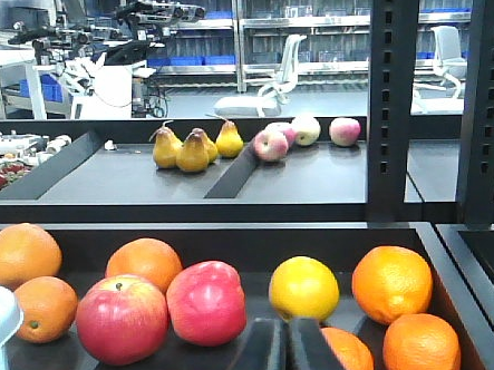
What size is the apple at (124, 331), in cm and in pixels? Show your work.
Real size ≈ 9.4 cm
Endpoints: (113, 276), (130, 362)
Size in the image = sqrt((130 - 113)^2 + (362 - 276)^2) = 88 px
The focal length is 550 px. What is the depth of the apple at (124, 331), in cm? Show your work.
Distance from the camera = focal length * real size / size in the image = 550 * 9.4 / 88 = 58.8 cm
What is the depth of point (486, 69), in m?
0.708
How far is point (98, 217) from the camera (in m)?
0.893
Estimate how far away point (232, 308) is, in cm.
58.9
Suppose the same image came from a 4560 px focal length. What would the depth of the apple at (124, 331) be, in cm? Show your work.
Distance from the camera = focal length * real size / size in the image = 4560 * 9.4 / 88 = 487.1 cm
